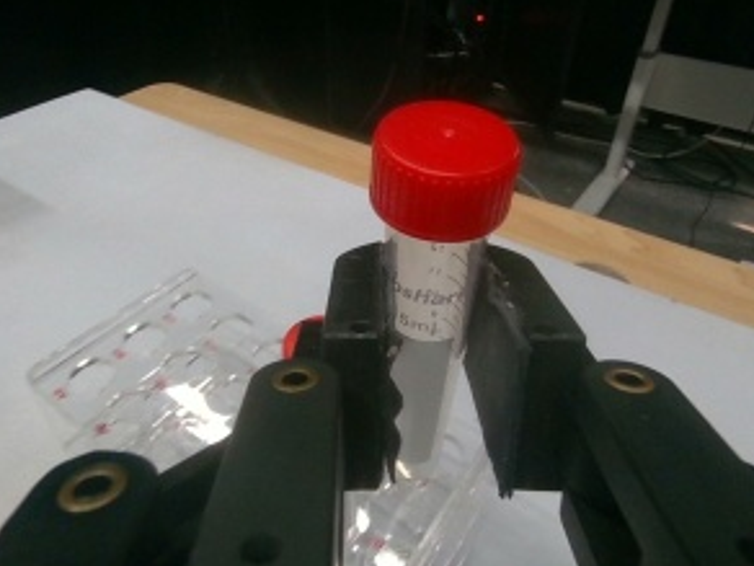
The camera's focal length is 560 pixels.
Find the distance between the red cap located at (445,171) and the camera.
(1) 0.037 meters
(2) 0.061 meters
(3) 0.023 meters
2
